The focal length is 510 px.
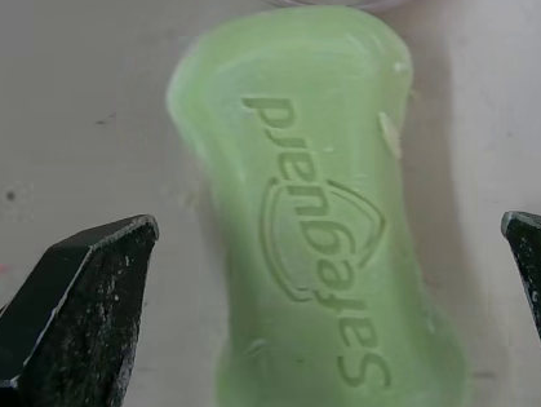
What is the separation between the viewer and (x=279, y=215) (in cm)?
9.7

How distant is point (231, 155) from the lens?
10.3 cm

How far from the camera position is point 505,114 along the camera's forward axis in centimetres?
12.6

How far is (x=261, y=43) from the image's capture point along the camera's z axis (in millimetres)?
106

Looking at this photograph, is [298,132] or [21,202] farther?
[21,202]

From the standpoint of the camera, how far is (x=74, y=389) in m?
0.067

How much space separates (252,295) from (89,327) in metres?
0.033

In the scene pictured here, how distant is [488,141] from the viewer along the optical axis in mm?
124

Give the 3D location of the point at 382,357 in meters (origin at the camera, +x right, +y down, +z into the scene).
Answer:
(0.021, 0.029, 0.095)

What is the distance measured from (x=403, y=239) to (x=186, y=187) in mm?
51

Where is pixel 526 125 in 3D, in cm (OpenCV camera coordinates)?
(6.4, -2.0, 12.5)

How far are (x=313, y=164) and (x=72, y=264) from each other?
0.048m

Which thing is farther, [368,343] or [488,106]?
[488,106]

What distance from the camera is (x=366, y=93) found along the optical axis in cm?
10.4

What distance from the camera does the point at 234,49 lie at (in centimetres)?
10.7

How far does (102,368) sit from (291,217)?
0.042m

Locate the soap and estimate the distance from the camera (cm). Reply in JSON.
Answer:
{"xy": [320, 228], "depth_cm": 9.7}

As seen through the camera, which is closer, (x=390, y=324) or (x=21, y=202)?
(x=390, y=324)
